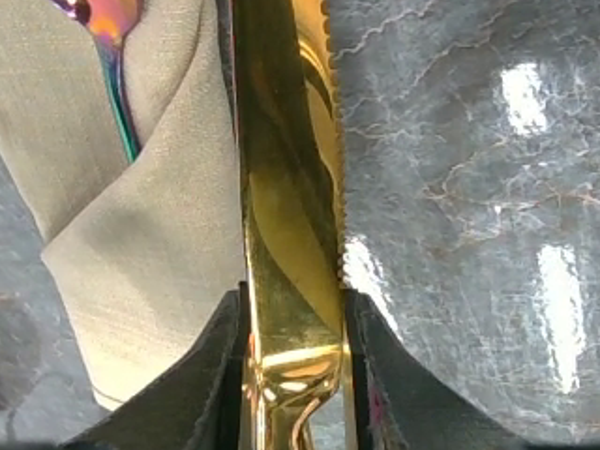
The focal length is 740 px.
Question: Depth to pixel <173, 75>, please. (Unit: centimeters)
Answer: 18.7 centimeters

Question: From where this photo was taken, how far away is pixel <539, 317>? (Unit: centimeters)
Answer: 20.9 centimeters

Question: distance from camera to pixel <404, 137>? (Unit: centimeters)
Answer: 19.0 centimeters

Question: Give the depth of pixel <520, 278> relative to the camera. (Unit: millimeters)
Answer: 203 millimeters

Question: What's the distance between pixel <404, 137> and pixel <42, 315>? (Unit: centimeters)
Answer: 24.3 centimeters

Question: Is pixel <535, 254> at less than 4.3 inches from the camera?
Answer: no

